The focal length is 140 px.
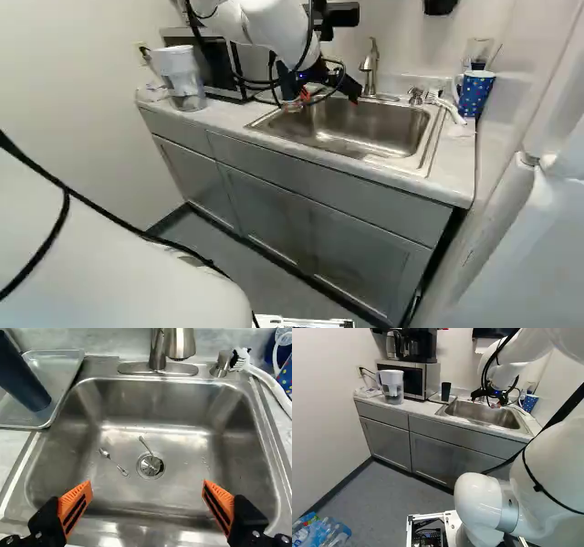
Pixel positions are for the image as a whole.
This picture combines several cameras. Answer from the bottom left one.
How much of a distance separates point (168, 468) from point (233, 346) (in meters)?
0.453

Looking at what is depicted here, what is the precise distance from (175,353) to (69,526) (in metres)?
0.261

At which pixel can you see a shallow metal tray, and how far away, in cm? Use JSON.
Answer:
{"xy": [2, 411], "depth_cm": 41.2}

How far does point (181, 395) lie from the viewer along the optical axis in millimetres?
492

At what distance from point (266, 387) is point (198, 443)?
0.879 feet

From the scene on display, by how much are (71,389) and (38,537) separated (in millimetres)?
441

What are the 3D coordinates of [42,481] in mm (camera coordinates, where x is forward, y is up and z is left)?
(335, -109, 255)

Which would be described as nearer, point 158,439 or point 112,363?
point 112,363

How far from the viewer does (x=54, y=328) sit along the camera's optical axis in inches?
18.97

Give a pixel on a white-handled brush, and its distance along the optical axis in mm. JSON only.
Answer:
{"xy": [275, 387], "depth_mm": 397}

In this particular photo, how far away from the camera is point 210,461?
52.4 cm

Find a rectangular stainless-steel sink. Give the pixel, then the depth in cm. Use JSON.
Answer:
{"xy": [85, 469], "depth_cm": 51.5}

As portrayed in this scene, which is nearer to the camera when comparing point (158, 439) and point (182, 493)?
point (182, 493)

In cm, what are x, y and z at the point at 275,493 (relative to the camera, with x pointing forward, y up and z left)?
(27.6, -11.5, -26.8)

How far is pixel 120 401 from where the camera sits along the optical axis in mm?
535

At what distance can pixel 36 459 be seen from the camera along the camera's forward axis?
33.1 centimetres

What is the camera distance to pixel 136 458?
0.555 metres

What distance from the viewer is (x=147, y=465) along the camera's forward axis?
1.772 feet

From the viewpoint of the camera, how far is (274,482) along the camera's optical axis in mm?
287

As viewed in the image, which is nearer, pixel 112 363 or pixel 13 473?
pixel 13 473
